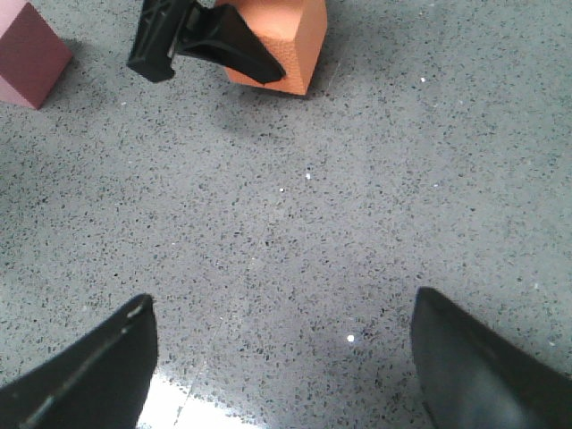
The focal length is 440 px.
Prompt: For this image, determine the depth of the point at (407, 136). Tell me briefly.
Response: Estimated at 0.305 meters.

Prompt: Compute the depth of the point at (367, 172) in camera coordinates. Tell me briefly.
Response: Roughly 0.299 meters.

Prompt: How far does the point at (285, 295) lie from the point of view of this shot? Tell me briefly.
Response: It's roughly 0.272 meters from the lens.

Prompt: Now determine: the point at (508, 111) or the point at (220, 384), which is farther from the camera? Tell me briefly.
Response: I'd go with the point at (508, 111).

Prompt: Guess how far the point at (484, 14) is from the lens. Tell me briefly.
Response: I'd estimate 0.338 meters.

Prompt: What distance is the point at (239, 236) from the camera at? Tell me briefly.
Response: It's about 0.293 meters away.

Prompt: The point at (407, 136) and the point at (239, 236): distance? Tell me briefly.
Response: It comes to 0.135 meters.

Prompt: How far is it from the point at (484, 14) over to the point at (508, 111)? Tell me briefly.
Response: My estimate is 0.089 meters.

